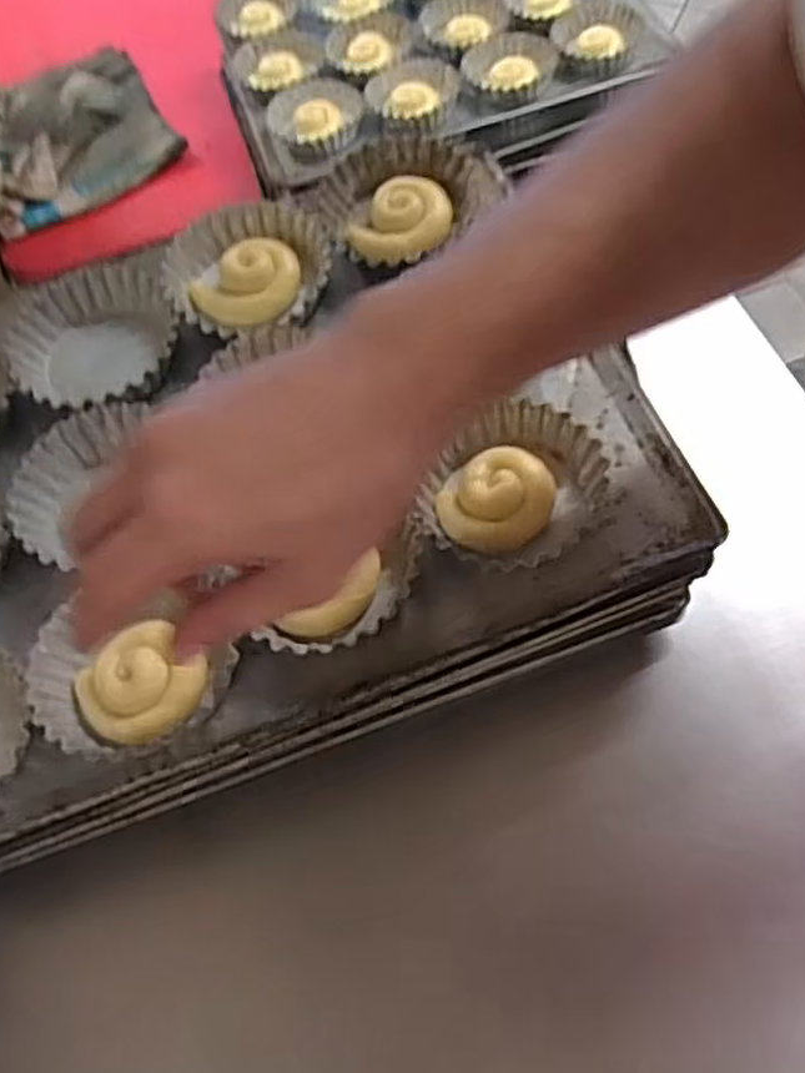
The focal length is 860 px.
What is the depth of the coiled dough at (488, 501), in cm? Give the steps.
Edge pixels: (434, 499), (555, 499)
True size: about 6.2 cm
Size in the image = 555 - 434 = 121 px
Distance = focal length * true size / size in the image = 860 * 6.2 / 121 = 44.1 cm
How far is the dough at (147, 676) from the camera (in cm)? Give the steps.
Edge pixels: (175, 628), (83, 725)
True size: about 6.3 cm
Size in the image = sqrt((175 - 83)^2 + (725 - 628)^2) = 134 px
Distance = focal length * true size / size in the image = 860 * 6.3 / 134 = 40.4 cm
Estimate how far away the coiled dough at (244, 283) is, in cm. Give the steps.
Edge pixels: (189, 283), (302, 283)
True size: about 6.9 cm
Size in the image = 302 - 189 = 113 px
Distance = focal length * true size / size in the image = 860 * 6.9 / 113 = 52.5 cm
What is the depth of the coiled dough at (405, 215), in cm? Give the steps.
Edge pixels: (346, 227), (453, 227)
True size: about 6.6 cm
Size in the image = 453 - 346 = 107 px
Distance = focal length * true size / size in the image = 860 * 6.6 / 107 = 53.0 cm
